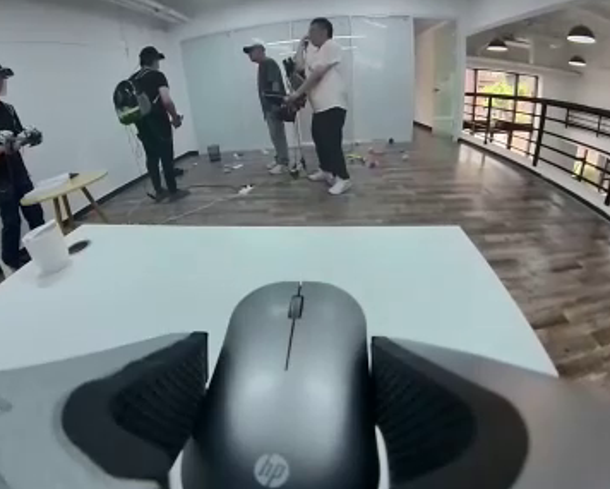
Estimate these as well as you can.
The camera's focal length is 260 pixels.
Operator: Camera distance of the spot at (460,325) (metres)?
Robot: 0.25
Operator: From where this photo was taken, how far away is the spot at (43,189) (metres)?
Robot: 1.03
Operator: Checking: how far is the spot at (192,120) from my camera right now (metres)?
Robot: 4.20
